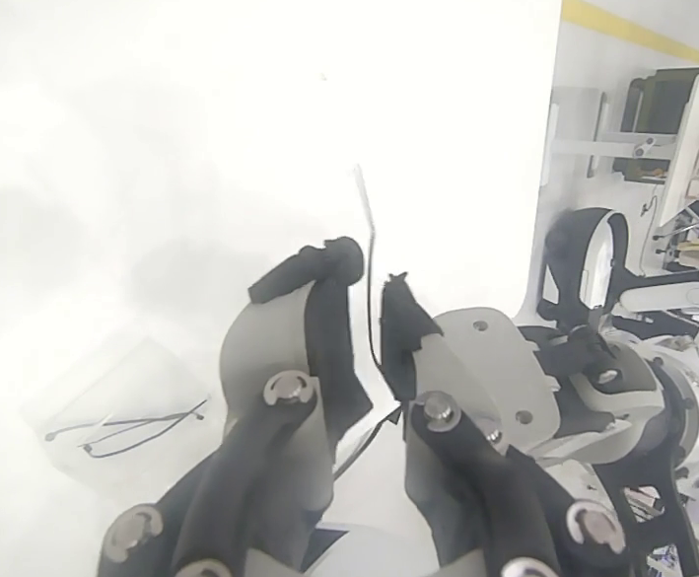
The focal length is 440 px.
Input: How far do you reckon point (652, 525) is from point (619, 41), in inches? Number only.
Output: 120.0
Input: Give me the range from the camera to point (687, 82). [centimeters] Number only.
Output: 248.3
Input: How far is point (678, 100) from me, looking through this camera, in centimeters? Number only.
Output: 251.1
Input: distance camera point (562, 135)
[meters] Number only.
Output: 2.235
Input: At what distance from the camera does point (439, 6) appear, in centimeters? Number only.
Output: 46.1
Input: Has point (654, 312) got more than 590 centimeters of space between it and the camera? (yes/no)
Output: No
